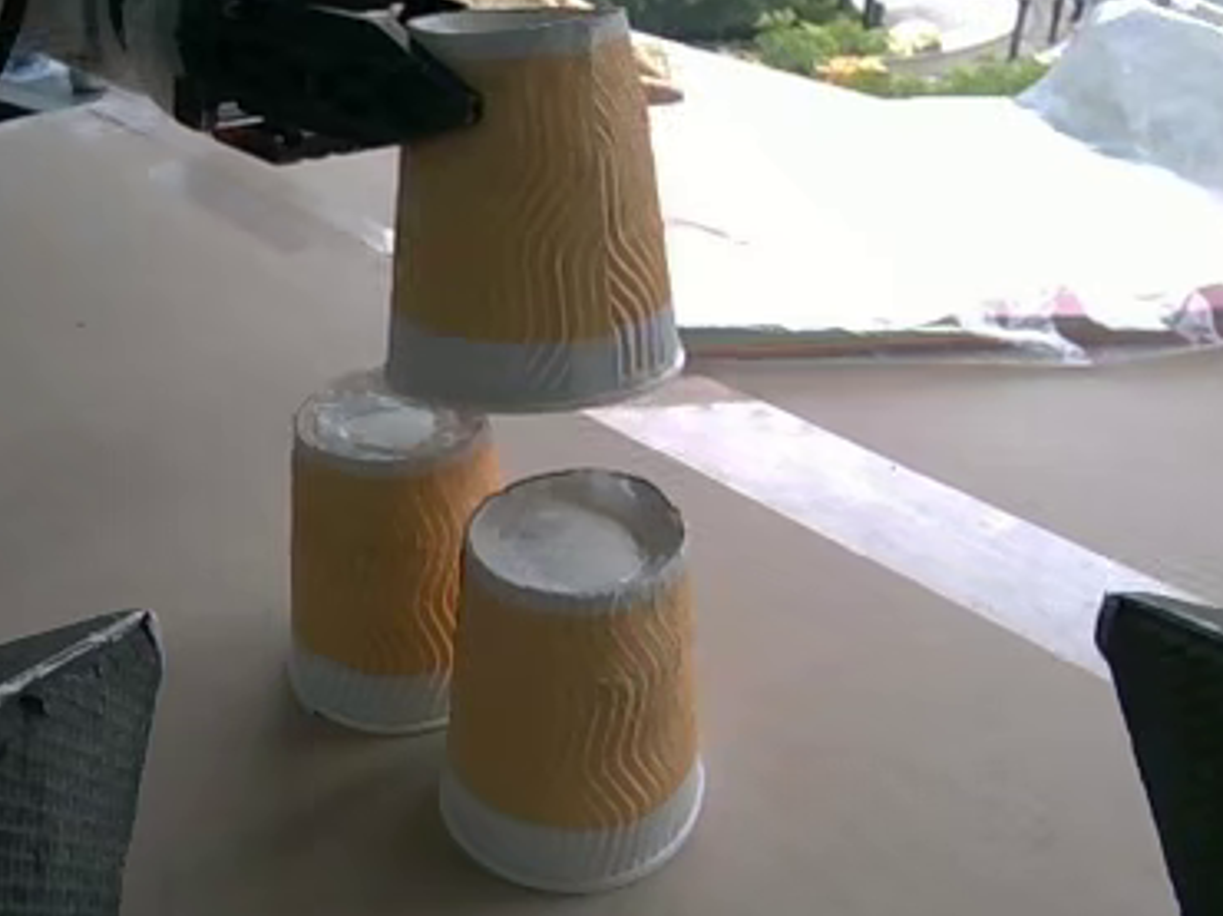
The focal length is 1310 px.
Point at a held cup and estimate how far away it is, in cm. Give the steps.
Pixel: (527, 209)
Edges: (398, 200), (659, 200)
Size in the image = 659 − 398 = 261 px
Physical size ≈ 6.2 cm
Depth = focal length × physical size / size in the image = 1310 × 6.2 / 261 = 31.1 cm
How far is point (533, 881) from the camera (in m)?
0.32
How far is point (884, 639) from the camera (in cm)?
39.7
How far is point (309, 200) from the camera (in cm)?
68.9
